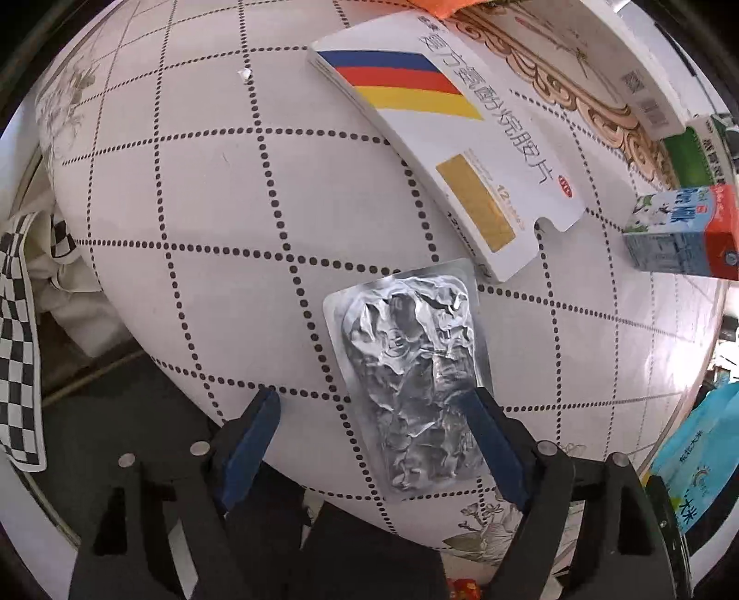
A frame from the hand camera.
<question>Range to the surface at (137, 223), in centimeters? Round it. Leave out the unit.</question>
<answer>9</answer>
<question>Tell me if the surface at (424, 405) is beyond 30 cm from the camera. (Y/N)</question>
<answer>N</answer>
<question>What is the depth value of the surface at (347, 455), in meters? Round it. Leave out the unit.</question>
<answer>0.12</answer>
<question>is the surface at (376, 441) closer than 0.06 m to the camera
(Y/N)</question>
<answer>N</answer>
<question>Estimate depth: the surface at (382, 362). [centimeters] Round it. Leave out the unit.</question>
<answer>11</answer>
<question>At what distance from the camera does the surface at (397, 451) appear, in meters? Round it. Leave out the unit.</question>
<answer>0.12</answer>
